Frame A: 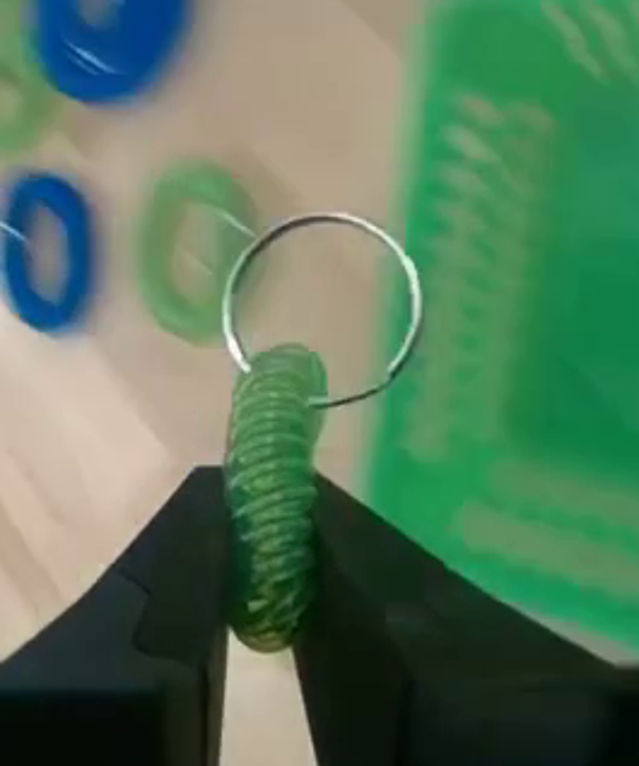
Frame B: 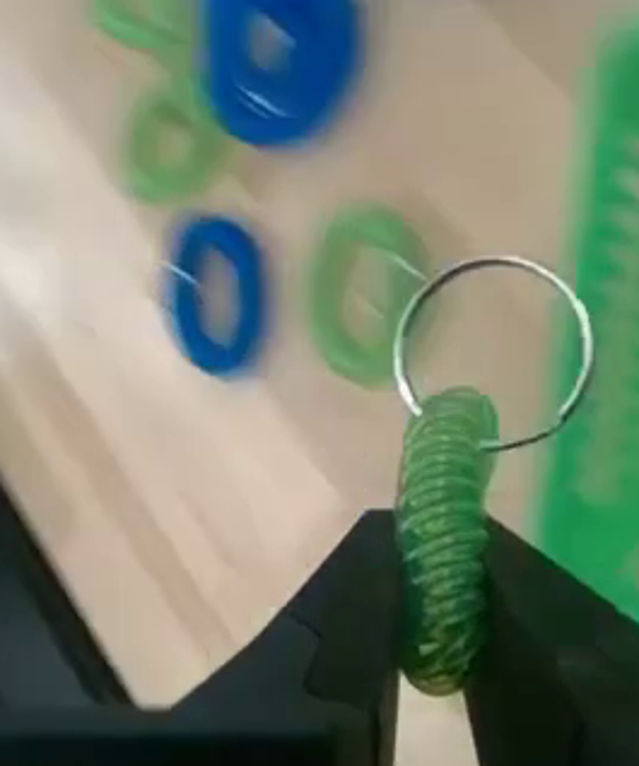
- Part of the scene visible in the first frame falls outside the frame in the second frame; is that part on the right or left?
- right
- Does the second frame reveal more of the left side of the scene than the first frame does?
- yes
